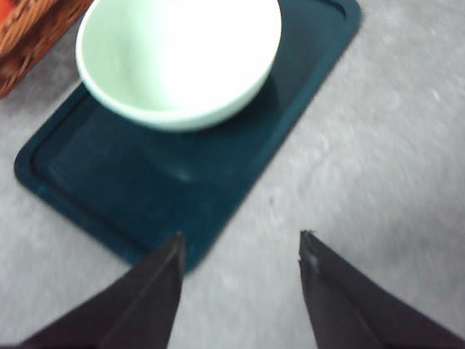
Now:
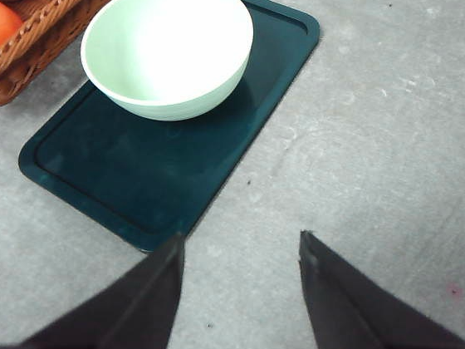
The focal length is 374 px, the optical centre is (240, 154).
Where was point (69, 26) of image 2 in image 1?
[67, 8]
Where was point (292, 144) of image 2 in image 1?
[323, 156]
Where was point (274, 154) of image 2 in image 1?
[301, 168]
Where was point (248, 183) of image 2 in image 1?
[270, 202]
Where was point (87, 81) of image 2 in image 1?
hidden
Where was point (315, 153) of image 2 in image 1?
[350, 168]
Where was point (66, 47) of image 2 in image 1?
[65, 32]
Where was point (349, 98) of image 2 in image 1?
[394, 101]
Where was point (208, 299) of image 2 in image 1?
[222, 340]
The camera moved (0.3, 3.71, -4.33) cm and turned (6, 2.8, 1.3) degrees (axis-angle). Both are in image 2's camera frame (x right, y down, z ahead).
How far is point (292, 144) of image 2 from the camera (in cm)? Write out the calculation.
In image 1: (323, 156)
Lens distortion: small
Without the rotation = (323, 156) rotated by (-6, -2.8, -1.3) degrees = (305, 193)
Parallax in y = 193 - 144 = 49 px
Pixels from centre = 193 - 154 = 39 px
Depth = (focal length × move down - pixels from centre × move ahead) / parallax = (374 × 3.71 - 39 × (-4.33)) / 49 = (1387.54 - (-168.87)) / 49 = 1556.41 / 49 = 31.8 cm
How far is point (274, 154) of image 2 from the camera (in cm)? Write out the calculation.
In image 1: (301, 168)
Lens distortion: small
Without the rotation = (301, 168) rotated by (-6, -2.8, -1.3) degrees = (284, 206)
Parallax in y = 206 - 154 = 52 px
Pixels from centre = 206 - 154 = 52 px
Depth = (focal length × move down - pixels from centre × move ahead) / parallax = (374 × 3.71 - 52 × (-4.33)) / 52 = (1387.54 - (-225.16)) / 52 = 1612.7 / 52 = 31.0 cm
